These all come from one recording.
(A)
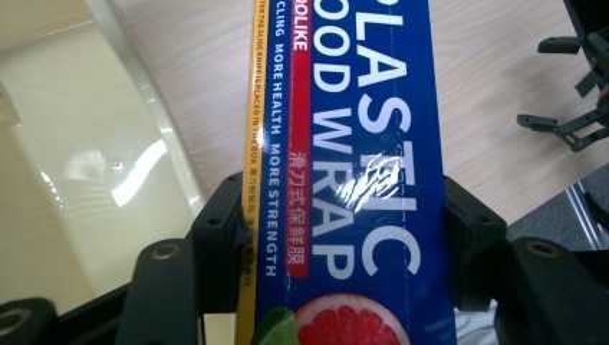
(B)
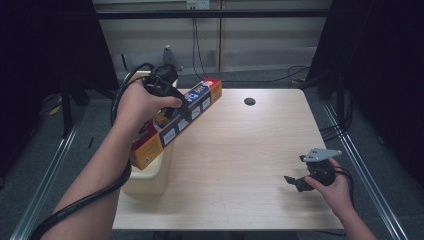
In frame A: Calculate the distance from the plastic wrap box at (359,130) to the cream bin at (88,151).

0.323 meters

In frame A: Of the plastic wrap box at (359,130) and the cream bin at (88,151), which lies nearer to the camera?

The plastic wrap box

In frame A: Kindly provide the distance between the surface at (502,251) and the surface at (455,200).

0.016 meters

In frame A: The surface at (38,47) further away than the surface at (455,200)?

Yep

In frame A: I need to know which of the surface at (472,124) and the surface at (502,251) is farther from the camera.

The surface at (472,124)

